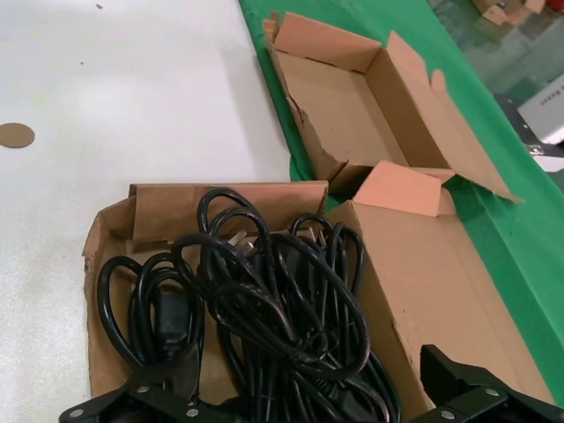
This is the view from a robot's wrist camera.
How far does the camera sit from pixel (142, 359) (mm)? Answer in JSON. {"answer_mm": 223}
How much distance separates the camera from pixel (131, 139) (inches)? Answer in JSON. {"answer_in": 12.7}
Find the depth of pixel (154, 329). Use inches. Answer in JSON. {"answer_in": 9.4}
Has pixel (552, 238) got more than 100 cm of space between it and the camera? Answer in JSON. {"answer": false}
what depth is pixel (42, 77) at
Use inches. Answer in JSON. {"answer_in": 12.4}
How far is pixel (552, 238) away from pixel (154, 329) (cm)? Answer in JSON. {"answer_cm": 61.1}
